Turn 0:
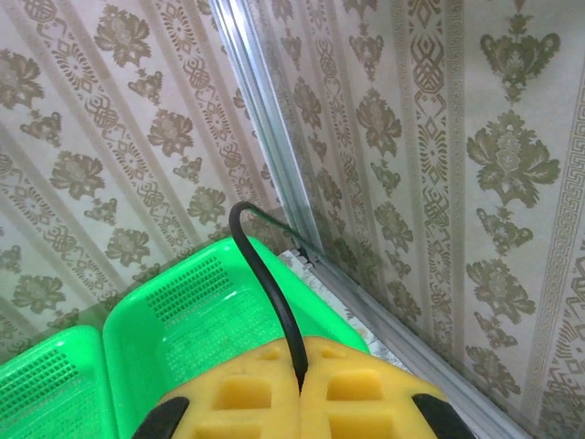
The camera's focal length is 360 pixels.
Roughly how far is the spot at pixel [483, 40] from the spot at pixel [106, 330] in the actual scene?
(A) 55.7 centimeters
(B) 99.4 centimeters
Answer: A
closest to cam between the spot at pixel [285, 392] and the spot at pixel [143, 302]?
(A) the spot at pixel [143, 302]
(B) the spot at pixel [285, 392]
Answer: B
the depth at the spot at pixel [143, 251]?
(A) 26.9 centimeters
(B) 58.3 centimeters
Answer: B
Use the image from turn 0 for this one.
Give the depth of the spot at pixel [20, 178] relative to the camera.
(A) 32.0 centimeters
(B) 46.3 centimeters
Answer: B
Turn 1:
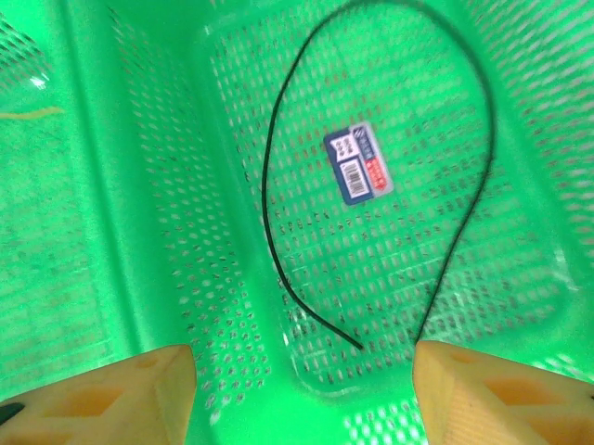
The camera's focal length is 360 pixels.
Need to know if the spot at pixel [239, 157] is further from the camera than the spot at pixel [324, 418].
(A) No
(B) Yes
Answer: B
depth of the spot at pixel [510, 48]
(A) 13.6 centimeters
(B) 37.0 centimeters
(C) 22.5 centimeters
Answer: C
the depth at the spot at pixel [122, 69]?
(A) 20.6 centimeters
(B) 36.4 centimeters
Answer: A
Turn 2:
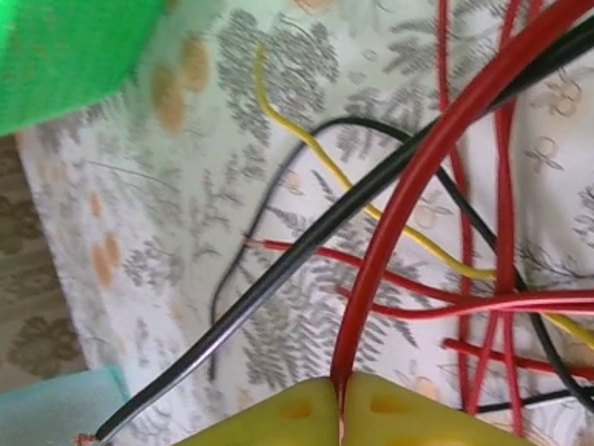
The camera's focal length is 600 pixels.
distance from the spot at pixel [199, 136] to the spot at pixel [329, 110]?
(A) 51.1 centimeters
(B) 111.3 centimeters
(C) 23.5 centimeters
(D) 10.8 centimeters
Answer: D
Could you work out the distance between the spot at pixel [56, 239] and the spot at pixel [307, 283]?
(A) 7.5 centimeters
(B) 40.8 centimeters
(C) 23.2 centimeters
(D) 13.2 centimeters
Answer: B
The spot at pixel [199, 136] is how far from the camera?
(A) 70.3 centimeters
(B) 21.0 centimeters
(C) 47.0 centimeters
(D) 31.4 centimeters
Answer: D
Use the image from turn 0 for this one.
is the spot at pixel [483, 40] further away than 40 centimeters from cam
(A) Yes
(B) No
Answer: B
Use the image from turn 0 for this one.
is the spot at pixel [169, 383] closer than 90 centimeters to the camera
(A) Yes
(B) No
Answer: A
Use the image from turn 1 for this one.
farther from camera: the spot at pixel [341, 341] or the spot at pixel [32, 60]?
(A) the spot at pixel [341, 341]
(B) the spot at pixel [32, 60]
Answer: B
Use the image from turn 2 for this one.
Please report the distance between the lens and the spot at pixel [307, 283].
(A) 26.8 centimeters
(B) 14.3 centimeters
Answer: A
